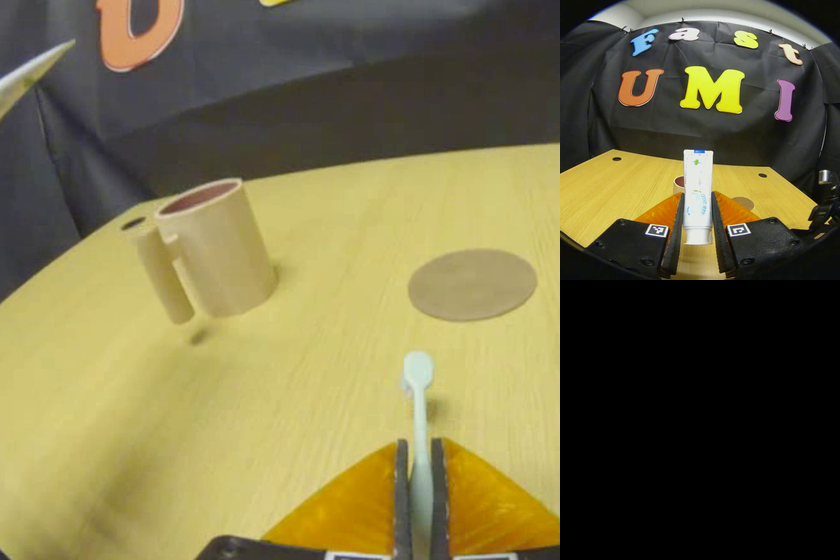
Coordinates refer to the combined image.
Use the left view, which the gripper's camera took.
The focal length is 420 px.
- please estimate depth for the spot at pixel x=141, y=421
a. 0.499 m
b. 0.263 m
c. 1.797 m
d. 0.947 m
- b. 0.263 m
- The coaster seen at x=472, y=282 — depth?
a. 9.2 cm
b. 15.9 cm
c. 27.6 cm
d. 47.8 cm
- c. 27.6 cm
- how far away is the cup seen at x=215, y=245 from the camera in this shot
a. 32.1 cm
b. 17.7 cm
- a. 32.1 cm
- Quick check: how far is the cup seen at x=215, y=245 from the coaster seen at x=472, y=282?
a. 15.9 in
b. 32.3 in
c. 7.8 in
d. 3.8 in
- c. 7.8 in
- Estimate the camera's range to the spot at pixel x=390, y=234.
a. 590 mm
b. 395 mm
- b. 395 mm
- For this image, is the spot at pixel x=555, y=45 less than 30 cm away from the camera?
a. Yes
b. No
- b. No
